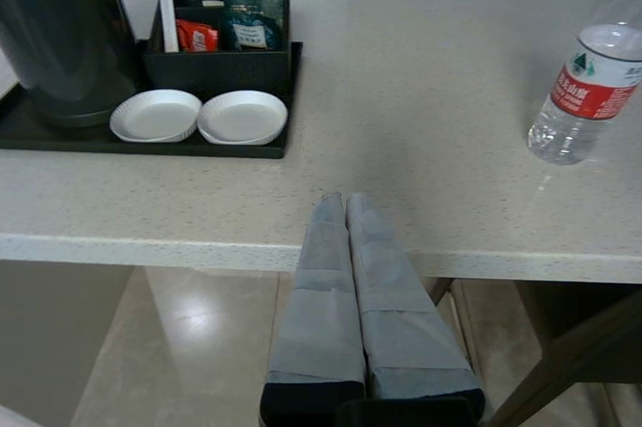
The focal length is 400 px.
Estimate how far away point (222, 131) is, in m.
0.456
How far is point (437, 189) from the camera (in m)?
0.402
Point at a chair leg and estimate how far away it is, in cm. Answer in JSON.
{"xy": [535, 392], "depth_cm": 63.3}
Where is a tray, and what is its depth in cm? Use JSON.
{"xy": [9, 127], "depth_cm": 46.9}
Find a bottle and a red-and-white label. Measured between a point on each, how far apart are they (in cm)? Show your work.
Bottle: pixel (621, 36), depth ≈ 32.2 cm
Red-and-white label: pixel (598, 79), depth ≈ 34.5 cm
Gap across the image ≈ 2.7 cm
Depth gap = 34.5 - 32.2 = 2.3 cm
Distance = sqrt(gap across the image^2 + depth gap^2) = sqrt(2.7^2 + 2.3^2) = 3.5 cm
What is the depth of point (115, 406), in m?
1.092
